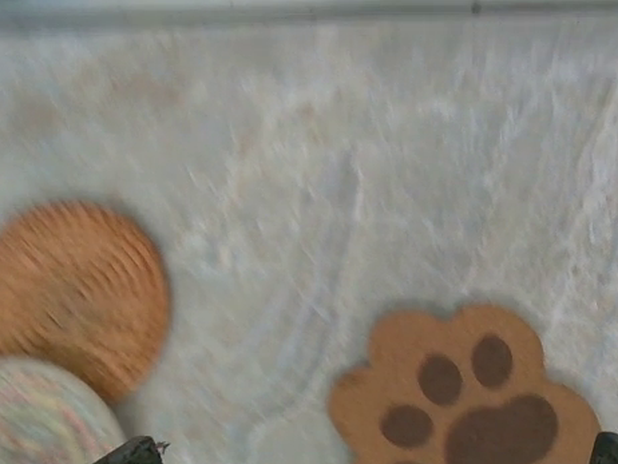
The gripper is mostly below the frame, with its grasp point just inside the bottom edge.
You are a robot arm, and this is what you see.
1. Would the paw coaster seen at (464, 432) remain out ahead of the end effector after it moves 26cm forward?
no
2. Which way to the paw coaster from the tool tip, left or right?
right
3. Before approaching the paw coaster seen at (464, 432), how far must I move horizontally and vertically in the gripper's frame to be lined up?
right 4.4cm, down 10.2cm
